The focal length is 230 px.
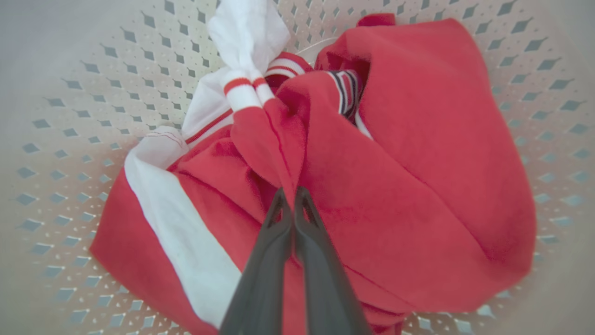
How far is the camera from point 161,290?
0.145 metres

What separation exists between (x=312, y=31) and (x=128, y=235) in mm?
206

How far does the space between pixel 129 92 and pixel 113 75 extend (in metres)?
0.016

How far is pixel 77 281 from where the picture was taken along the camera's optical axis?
0.120m

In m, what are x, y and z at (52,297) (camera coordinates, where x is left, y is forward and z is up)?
(0.122, 0.105, -0.067)

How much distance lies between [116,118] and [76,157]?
0.114ft

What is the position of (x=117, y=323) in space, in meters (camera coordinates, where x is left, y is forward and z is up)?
(0.104, 0.125, -0.093)

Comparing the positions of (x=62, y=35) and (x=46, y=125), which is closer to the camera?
(x=62, y=35)

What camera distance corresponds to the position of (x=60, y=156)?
0.428 ft

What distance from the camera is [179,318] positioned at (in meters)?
0.143

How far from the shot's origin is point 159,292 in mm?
144

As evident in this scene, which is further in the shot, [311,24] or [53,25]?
[311,24]

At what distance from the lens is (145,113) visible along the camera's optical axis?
0.163 metres

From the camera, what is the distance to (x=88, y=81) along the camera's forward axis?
4.74 inches

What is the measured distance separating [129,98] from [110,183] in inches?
2.69

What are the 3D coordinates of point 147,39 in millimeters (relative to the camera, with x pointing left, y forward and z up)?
(84, 124, 70)

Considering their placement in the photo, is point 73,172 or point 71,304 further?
point 73,172

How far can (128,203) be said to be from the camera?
160mm

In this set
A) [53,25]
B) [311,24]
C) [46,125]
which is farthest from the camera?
[311,24]

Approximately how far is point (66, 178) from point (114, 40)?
91mm

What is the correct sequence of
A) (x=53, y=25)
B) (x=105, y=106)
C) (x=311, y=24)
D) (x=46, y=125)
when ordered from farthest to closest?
1. (x=311, y=24)
2. (x=105, y=106)
3. (x=46, y=125)
4. (x=53, y=25)

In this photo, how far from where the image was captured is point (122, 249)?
0.148 metres
